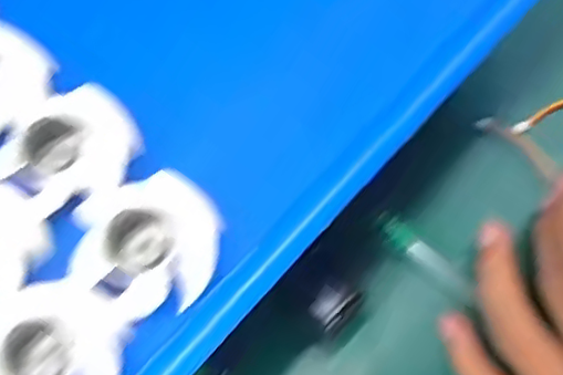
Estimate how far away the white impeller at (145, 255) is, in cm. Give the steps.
Endpoints: (71, 258), (218, 258)
Actual size ~ 4.7 cm
Size in pixels = 218 - 71 = 147 px
Focal length ~ 650 px
Distance = focal length * actual size / size in pixels = 650 * 4.7 / 147 = 20.8 cm
